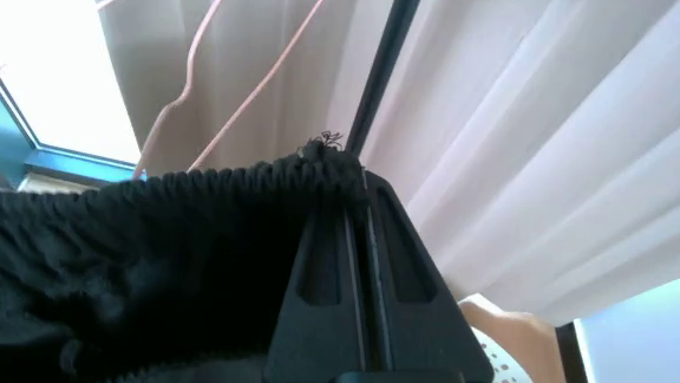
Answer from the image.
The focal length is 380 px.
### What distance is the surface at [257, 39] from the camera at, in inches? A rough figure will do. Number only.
25

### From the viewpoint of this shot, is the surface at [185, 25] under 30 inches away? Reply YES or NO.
YES

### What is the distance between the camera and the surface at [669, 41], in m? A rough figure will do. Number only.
0.53

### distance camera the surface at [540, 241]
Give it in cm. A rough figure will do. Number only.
99

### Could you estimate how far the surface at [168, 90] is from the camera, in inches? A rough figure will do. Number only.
29

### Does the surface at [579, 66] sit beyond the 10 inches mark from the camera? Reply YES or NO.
YES

